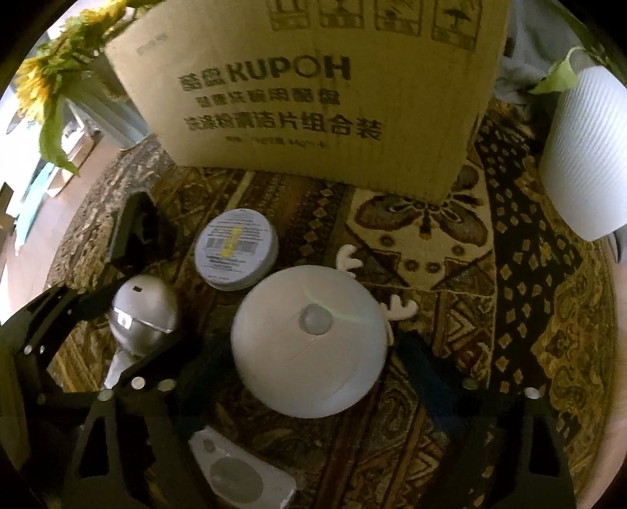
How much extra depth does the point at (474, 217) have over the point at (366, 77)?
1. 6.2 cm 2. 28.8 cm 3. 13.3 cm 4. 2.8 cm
1
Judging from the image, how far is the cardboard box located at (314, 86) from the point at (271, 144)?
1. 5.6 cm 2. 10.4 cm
1
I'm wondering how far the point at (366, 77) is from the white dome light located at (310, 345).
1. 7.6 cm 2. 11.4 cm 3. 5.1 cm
2
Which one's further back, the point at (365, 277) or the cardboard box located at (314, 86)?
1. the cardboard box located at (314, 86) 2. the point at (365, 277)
2
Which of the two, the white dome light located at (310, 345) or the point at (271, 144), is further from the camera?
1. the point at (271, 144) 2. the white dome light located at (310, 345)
1
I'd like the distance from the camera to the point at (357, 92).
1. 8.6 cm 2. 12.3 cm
1
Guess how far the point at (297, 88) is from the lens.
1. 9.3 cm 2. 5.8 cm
1
